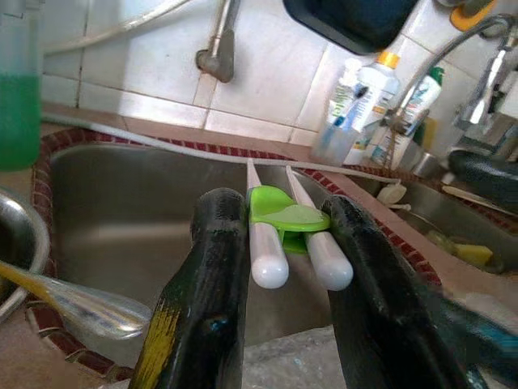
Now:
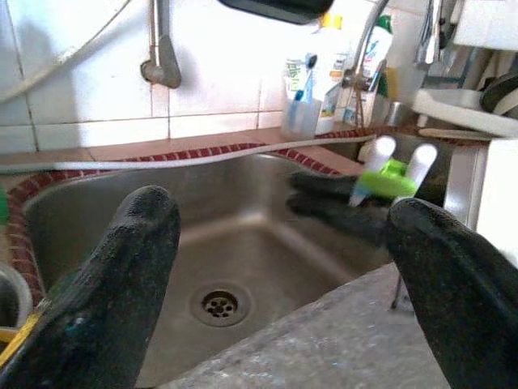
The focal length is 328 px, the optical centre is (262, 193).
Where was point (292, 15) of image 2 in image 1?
[351, 43]
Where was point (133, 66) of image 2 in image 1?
[190, 52]
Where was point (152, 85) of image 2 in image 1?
[202, 74]
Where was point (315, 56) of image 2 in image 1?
[365, 88]
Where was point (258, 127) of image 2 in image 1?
[289, 141]
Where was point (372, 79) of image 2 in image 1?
[411, 124]
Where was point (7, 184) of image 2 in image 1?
[43, 131]
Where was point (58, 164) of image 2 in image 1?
[94, 125]
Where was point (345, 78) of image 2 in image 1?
[385, 116]
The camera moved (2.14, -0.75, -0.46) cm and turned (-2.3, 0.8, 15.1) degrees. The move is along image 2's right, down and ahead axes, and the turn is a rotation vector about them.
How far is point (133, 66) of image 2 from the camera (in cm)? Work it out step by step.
Same point in image 1: (190, 52)
Lens distortion: small
With the camera's turn undone = (190, 52) rotated by (2.3, -0.8, -15.1) degrees = (147, 61)
Parallax in x = 147 − 133 = 14 px
Pixels from centre = 147 − 262 = -115 px
Depth = (focal length × move right − pixels from centre × move ahead) / parallax = (328 × 2.14 − (-115) × (-0.46)) / 14 = (701.92 − 52.9) / 14 = 649.02 / 14 = 46.4 cm
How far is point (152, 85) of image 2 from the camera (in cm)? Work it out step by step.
Same point in image 1: (202, 74)
Lens distortion: small
With the camera's turn undone = (202, 74) rotated by (2.3, -0.8, -15.1) degrees = (165, 79)
Parallax in x = 165 − 152 = 13 px
Pixels from centre = 165 − 262 = -97 px
Depth = (focal length × move right − pixels from centre × move ahead) / parallax = (328 × 2.14 − (-97) × (-0.46)) / 13 = (701.92 − 44.62) / 13 = 657.3 / 13 = 50.6 cm
